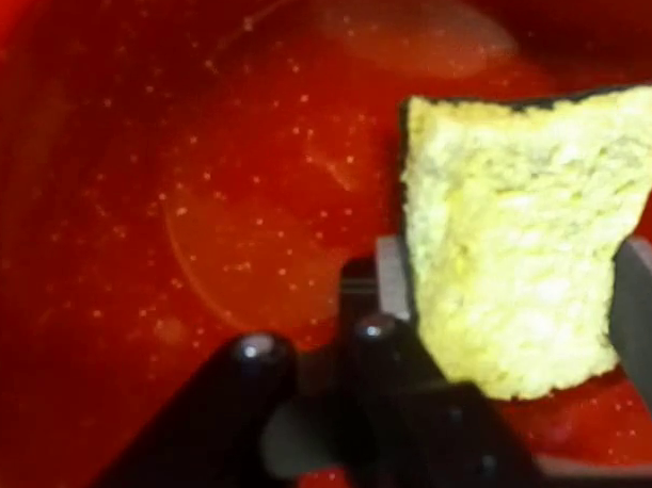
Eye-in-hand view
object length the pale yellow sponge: 6.2 cm.
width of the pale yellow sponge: 4.4 cm.
